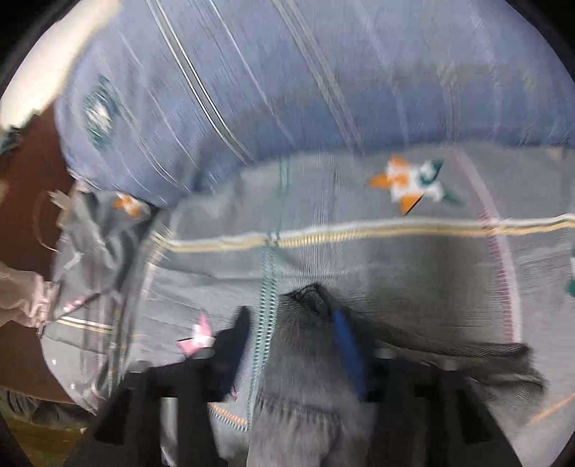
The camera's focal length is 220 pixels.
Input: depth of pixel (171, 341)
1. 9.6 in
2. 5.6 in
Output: 1.
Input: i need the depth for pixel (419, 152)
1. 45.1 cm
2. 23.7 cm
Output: 2.
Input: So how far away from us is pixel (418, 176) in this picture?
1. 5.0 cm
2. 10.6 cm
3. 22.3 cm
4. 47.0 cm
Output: 3.
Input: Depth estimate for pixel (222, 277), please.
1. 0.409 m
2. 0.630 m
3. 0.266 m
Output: 3.
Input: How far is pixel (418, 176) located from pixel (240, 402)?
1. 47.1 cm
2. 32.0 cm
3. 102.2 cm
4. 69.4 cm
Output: 2.
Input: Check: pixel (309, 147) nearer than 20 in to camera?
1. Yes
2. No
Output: 1.
